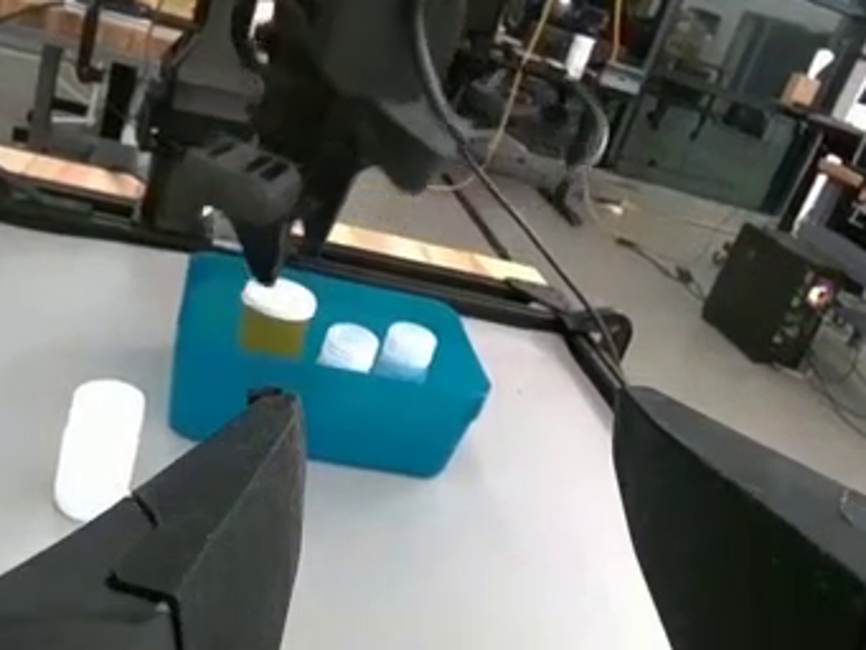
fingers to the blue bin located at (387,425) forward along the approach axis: 347 mm
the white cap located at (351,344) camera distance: 518 mm
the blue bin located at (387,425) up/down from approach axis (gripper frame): down by 191 mm
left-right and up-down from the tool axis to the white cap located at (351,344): left by 44 mm and down by 152 mm
